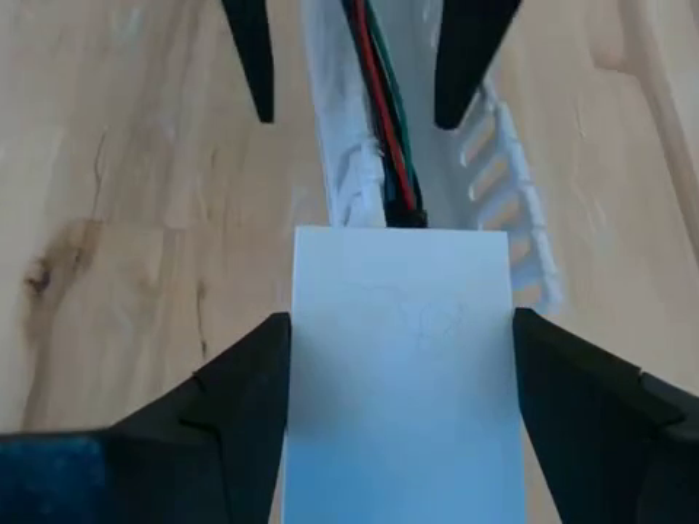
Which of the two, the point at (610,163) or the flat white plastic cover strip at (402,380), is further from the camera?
the point at (610,163)
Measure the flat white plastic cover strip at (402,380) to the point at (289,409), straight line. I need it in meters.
0.021 meters
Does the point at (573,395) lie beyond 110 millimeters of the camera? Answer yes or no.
no
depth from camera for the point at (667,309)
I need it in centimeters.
18.8 centimeters
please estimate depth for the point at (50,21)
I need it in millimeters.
177 millimeters
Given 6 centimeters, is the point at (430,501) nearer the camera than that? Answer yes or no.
no
